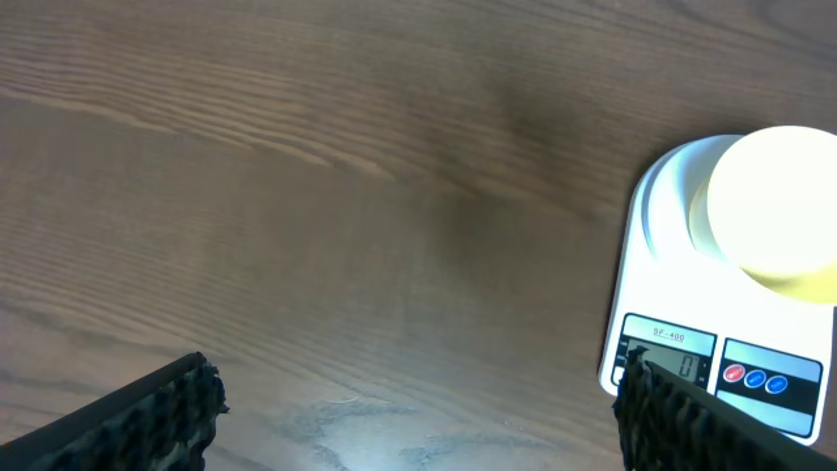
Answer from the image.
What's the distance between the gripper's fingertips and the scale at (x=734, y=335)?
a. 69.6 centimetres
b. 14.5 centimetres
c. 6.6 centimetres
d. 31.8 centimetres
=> d.
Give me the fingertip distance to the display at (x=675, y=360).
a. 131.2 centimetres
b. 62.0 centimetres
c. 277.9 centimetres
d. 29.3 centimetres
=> d.
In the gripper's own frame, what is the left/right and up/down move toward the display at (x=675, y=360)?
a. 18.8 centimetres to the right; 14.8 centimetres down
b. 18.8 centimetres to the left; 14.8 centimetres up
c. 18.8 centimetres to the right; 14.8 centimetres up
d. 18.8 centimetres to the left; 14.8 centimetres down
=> a.
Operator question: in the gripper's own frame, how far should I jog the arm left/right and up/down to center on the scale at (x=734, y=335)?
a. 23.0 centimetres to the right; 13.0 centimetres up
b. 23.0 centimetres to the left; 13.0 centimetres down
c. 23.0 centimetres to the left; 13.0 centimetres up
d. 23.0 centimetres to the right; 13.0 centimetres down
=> d.
